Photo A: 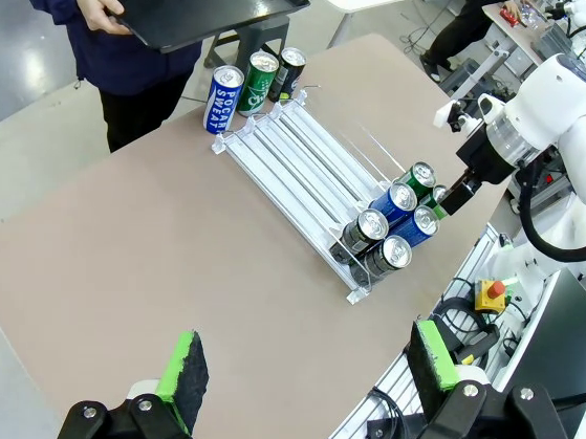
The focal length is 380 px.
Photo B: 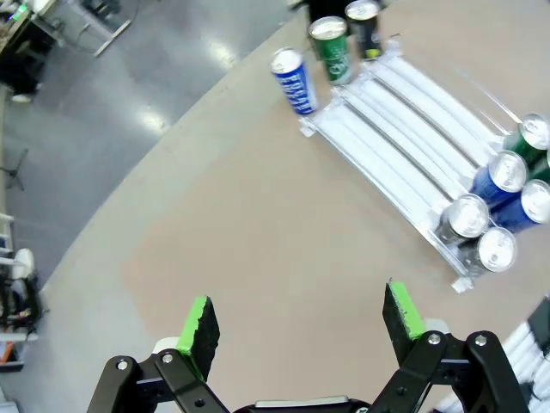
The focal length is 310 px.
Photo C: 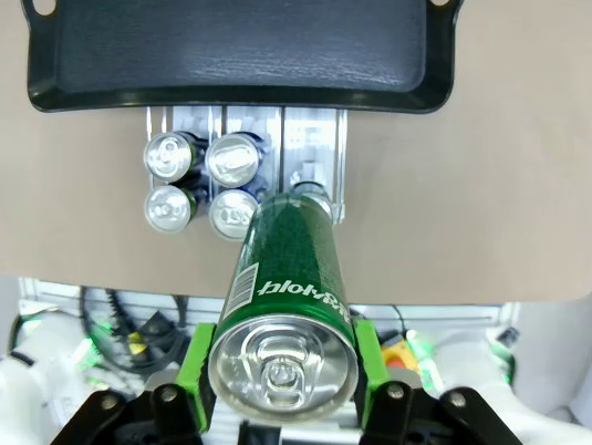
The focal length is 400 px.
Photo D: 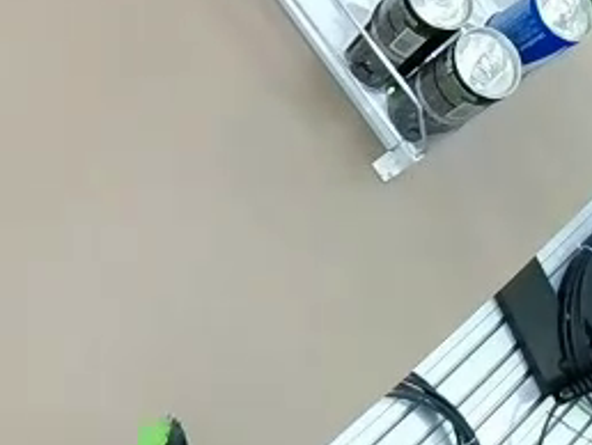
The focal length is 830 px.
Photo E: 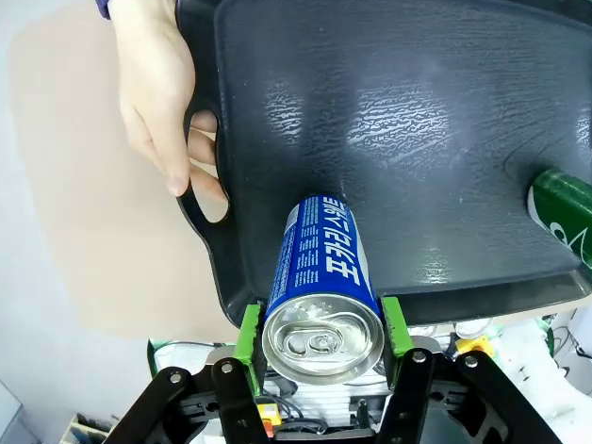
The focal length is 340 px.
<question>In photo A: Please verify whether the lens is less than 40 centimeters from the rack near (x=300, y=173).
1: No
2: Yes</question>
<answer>1</answer>
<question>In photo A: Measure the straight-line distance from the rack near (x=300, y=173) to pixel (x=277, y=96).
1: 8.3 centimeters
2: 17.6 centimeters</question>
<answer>2</answer>
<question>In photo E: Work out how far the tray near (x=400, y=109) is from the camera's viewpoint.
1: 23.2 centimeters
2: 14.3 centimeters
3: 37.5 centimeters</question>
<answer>1</answer>
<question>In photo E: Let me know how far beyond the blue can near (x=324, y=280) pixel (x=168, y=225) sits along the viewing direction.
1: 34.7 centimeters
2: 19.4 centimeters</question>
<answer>1</answer>
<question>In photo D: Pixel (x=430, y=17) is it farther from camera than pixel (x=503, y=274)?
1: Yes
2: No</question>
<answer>2</answer>
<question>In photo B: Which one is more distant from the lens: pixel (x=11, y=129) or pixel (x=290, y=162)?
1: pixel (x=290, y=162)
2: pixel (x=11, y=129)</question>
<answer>2</answer>
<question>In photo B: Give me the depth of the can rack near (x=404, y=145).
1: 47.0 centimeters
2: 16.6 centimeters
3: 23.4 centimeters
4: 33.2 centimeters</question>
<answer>1</answer>
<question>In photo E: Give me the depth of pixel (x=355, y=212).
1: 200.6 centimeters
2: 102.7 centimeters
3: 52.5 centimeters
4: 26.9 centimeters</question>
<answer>4</answer>
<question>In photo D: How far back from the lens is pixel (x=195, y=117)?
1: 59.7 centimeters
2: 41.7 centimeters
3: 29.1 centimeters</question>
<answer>1</answer>
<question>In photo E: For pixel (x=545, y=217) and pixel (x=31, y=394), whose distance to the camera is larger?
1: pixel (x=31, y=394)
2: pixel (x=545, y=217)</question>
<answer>1</answer>
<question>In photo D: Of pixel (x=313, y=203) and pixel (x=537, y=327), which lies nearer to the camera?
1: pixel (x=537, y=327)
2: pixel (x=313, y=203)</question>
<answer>2</answer>
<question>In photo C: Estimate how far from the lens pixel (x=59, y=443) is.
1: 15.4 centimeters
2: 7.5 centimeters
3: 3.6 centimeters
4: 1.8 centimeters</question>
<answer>2</answer>
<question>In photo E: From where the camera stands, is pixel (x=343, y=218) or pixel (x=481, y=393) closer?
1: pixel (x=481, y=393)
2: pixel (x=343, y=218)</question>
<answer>1</answer>
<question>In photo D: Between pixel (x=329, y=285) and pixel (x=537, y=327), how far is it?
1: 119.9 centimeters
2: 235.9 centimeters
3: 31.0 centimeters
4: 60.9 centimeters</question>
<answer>3</answer>
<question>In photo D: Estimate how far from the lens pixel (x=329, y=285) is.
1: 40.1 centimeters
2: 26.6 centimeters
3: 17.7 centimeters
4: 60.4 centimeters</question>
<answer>4</answer>
